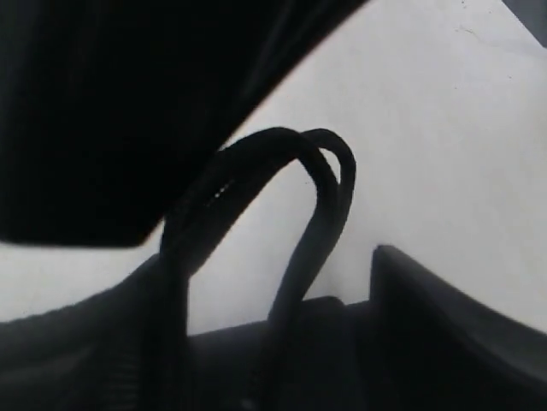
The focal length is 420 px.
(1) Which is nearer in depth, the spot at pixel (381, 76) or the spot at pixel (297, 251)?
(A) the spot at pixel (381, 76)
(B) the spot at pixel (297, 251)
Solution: (B)
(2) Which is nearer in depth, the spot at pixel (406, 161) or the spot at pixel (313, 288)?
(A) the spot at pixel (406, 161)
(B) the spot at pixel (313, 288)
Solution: (B)
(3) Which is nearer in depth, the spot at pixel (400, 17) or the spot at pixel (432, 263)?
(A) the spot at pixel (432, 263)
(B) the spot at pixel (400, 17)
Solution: (A)
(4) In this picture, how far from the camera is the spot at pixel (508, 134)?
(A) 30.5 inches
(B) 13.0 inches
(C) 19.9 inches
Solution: (B)
